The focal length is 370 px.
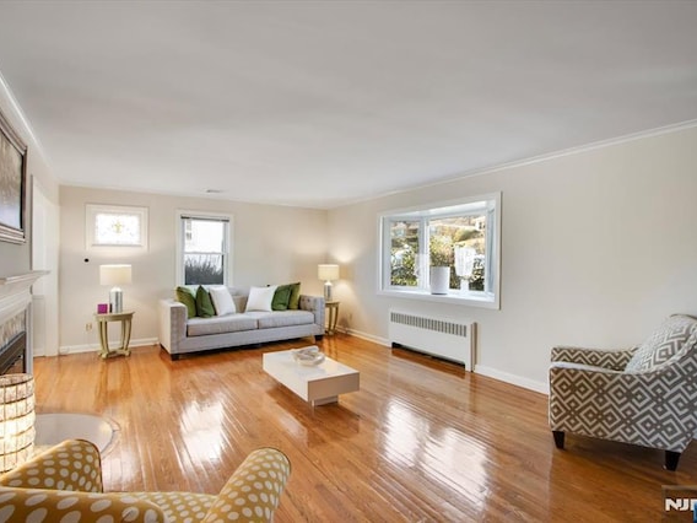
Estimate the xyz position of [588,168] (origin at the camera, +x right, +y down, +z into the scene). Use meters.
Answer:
(2.14, -0.83, 3.33)

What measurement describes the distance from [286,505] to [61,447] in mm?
1151

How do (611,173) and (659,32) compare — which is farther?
(611,173)

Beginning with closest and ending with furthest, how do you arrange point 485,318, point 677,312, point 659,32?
point 659,32 → point 677,312 → point 485,318

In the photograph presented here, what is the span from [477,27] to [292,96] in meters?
1.15

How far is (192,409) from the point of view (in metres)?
3.21

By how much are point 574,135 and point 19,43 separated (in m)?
3.66

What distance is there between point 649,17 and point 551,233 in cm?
229

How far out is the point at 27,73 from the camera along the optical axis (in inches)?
81.9

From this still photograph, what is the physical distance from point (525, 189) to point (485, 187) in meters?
0.49

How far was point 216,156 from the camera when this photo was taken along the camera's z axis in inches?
144

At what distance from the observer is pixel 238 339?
5.22 metres

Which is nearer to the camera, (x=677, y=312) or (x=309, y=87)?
(x=309, y=87)

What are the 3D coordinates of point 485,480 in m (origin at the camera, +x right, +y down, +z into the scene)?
(0.80, 1.29, 2.19)

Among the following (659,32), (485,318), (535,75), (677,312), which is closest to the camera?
(659,32)

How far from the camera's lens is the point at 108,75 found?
2.09 meters

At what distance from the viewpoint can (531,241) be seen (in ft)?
12.4

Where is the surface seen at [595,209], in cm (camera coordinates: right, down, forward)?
(218, -46, 329)

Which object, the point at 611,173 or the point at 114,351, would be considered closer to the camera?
the point at 611,173

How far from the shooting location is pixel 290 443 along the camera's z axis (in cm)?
263

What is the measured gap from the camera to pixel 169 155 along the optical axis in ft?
11.9

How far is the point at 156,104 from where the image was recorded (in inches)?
97.3

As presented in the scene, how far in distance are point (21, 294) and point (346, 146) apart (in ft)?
9.18
